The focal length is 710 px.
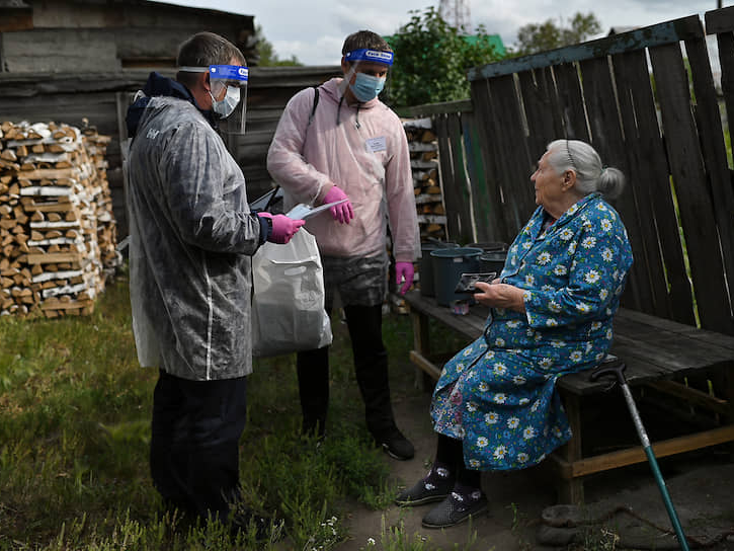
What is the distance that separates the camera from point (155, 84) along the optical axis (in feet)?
9.30

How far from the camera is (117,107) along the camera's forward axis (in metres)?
9.10

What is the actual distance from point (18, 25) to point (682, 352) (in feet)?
41.0

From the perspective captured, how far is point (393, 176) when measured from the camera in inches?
159

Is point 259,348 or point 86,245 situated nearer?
point 259,348

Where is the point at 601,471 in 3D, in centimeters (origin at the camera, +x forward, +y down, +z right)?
(355, 99, 119)

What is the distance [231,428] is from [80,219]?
4.95 m

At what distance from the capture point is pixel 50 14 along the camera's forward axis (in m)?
12.3

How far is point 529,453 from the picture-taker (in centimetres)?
315

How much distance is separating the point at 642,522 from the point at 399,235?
194 centimetres

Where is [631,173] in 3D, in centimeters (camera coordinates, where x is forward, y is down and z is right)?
(407, -59, 154)

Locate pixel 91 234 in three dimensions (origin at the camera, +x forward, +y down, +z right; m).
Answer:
(7.70, -0.44, -2.97)

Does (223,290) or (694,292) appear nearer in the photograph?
(223,290)

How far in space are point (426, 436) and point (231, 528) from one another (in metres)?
1.63

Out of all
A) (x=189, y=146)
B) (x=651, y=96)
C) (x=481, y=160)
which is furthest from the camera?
(x=481, y=160)

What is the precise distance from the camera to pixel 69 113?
9.06 meters

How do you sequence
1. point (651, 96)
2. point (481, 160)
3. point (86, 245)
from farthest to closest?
point (86, 245), point (481, 160), point (651, 96)

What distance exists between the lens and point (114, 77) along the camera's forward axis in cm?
910

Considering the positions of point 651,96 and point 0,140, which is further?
point 0,140

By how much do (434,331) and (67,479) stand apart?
129 inches

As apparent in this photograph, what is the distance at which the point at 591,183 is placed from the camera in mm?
3179

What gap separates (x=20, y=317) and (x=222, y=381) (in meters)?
4.90

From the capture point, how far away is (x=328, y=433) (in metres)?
4.24
